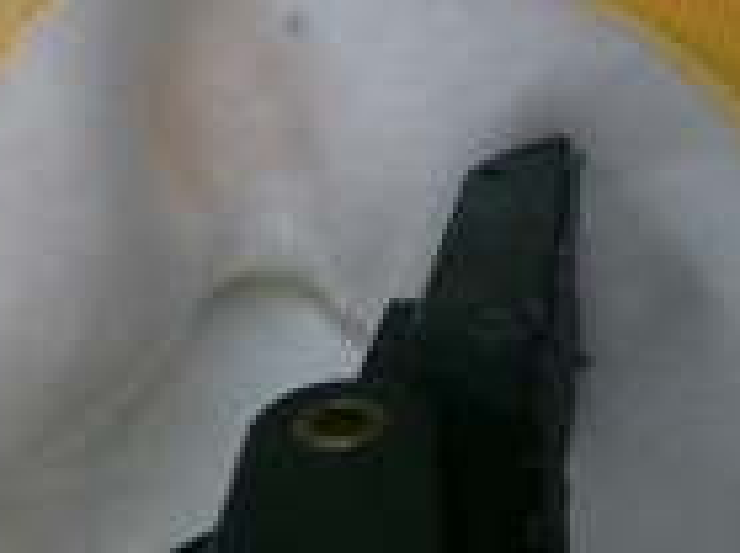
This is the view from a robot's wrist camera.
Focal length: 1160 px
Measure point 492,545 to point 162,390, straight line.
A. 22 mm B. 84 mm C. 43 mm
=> C. 43 mm
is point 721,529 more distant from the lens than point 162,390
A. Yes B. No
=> B. No
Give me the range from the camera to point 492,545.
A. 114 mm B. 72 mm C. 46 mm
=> B. 72 mm
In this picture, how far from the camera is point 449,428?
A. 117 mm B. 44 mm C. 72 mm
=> C. 72 mm
